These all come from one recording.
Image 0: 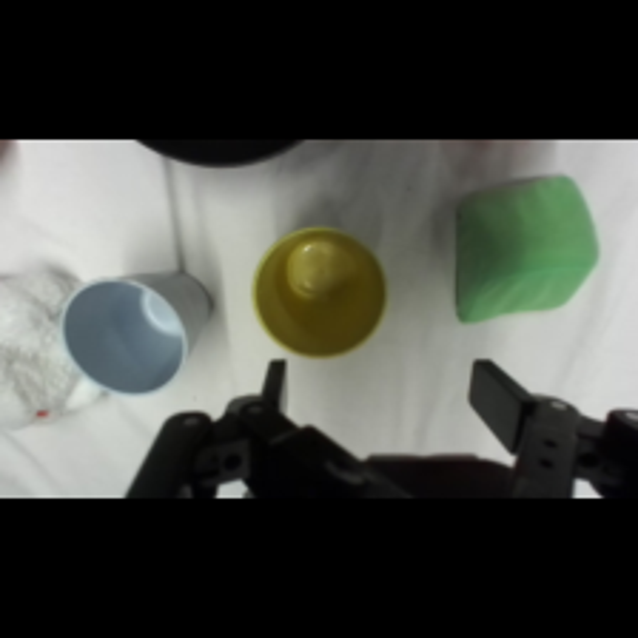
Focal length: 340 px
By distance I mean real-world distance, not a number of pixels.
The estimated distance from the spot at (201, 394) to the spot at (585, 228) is 12.7 inches.
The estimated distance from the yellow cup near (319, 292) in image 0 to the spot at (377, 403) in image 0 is 4.6 inches.
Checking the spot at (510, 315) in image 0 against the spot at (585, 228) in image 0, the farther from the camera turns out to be the spot at (510, 315) in image 0.
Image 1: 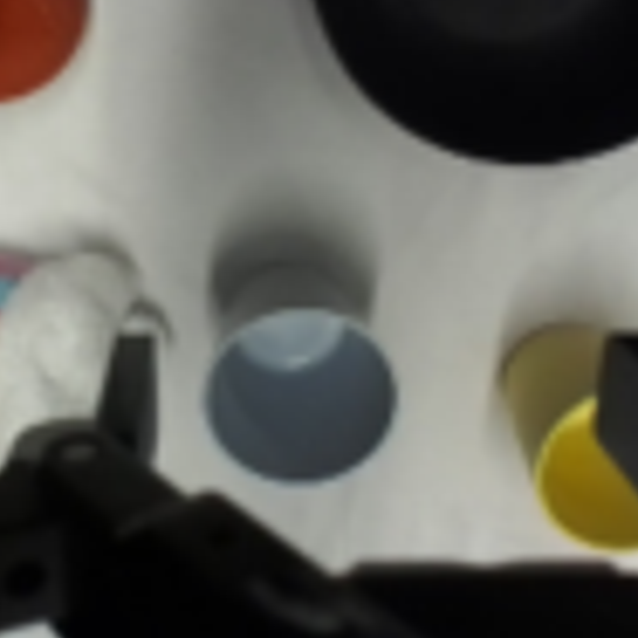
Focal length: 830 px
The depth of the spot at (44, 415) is 13.8 inches.
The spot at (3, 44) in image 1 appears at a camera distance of 12.5 inches.
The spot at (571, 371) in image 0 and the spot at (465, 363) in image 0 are 3.6 inches apart.
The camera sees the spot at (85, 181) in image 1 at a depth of 14.9 inches.
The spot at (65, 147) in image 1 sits 14.6 inches from the camera.
